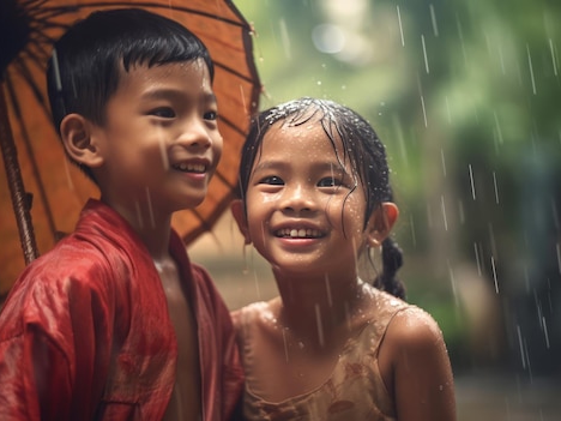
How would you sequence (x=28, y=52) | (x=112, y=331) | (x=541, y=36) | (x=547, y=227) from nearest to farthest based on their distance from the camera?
1. (x=112, y=331)
2. (x=28, y=52)
3. (x=541, y=36)
4. (x=547, y=227)

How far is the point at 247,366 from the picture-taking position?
2.33 meters

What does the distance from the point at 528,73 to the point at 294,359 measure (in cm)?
442

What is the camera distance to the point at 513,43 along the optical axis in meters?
5.87

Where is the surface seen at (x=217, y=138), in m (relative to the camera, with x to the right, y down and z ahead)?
(-0.15, -0.17, 2.10)

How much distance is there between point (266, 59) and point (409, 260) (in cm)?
328

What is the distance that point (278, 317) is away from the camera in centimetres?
237

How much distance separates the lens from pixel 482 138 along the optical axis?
6.43m

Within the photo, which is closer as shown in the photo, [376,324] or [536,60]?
[376,324]

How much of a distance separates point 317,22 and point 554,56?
6.11 feet

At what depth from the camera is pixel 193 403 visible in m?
2.04

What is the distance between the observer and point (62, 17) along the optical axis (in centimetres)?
218

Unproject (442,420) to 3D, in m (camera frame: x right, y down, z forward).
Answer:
(0.40, 0.52, 2.16)

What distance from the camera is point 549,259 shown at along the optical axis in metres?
7.49

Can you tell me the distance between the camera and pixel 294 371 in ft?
7.41

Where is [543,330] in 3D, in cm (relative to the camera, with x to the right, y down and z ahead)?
(229, 104, 760)

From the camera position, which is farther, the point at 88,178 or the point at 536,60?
the point at 536,60

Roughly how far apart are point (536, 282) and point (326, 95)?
5.47 meters

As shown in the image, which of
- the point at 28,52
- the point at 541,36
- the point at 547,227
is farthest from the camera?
the point at 547,227

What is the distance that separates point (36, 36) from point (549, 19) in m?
4.38

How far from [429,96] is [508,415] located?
2326 millimetres

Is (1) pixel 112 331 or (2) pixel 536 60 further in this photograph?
(2) pixel 536 60

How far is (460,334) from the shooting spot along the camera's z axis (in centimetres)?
759
